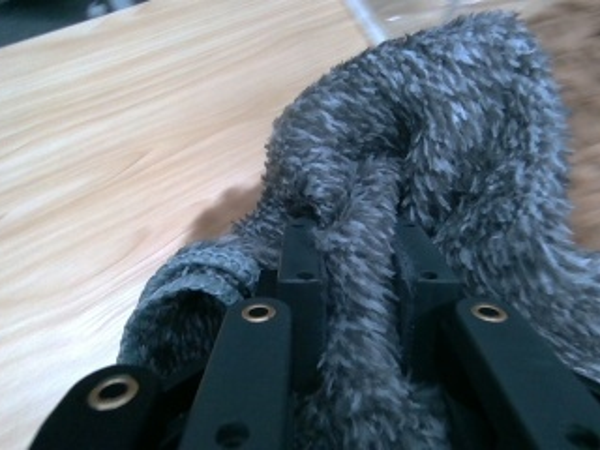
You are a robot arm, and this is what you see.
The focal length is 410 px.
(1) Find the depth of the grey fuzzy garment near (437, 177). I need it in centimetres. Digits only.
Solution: 10.3
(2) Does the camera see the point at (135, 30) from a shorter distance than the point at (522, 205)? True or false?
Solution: False
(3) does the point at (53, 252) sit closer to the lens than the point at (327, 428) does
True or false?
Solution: False
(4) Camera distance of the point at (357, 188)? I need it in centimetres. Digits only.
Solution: 10.6
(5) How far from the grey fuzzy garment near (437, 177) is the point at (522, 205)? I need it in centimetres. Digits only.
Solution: 2.1
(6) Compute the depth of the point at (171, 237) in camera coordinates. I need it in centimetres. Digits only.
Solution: 25.3
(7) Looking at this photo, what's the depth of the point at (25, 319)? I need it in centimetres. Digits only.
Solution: 22.8
